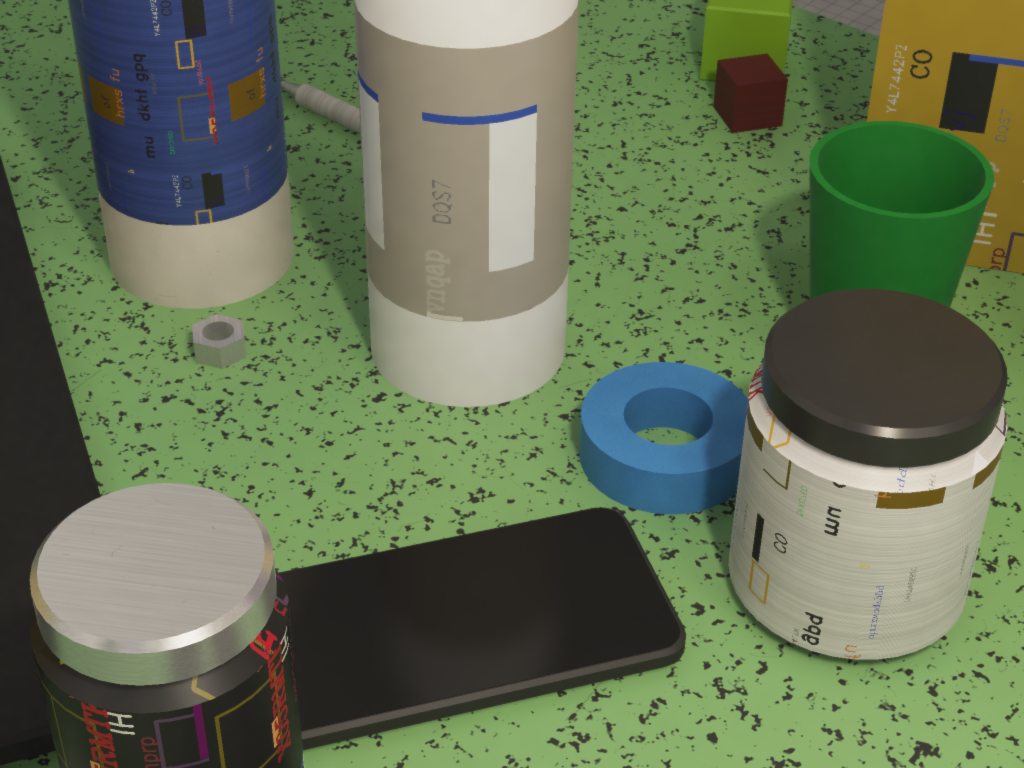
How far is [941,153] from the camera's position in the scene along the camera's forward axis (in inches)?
26.15

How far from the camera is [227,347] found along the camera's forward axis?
0.684 metres

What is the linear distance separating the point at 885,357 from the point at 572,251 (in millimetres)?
235

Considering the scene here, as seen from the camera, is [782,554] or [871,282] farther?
[871,282]

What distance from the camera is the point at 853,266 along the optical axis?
641 millimetres

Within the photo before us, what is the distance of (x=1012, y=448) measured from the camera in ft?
2.155

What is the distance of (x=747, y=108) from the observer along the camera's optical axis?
0.822m

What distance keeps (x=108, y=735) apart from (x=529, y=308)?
0.267 meters

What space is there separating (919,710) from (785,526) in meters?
0.074

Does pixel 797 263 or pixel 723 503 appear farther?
pixel 797 263

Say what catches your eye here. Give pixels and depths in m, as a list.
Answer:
- nut (219, 341): 0.685 m

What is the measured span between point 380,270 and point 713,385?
128 mm

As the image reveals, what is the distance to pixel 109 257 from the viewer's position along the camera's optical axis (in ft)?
2.403

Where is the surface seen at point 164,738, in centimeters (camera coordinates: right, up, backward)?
(-8.4, -8.6, -43.3)

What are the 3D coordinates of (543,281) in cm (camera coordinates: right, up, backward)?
(1.1, 3.7, -65.0)

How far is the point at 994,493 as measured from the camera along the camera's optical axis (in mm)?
638

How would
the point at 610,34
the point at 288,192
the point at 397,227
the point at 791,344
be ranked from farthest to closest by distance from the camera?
the point at 610,34 > the point at 288,192 > the point at 397,227 > the point at 791,344

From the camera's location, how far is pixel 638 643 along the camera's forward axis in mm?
568
